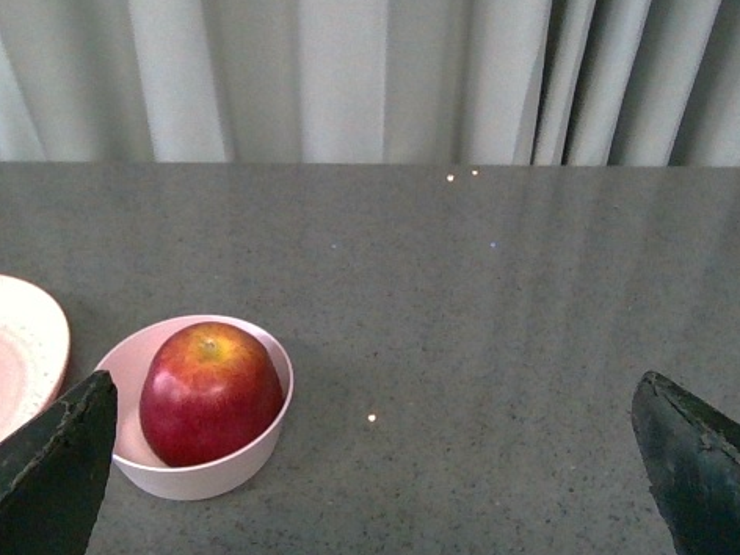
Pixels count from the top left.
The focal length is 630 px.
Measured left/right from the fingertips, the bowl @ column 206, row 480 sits 7 centimeters left.
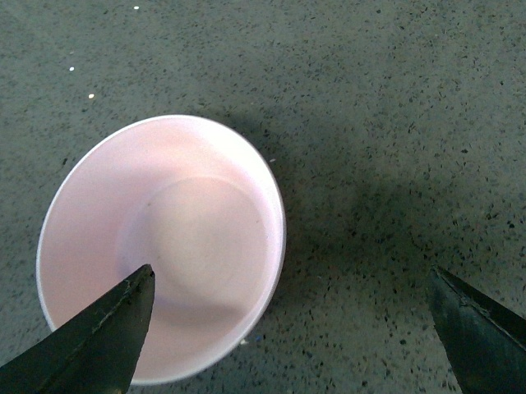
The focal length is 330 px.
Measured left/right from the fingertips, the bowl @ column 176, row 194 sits 6 centimeters left.
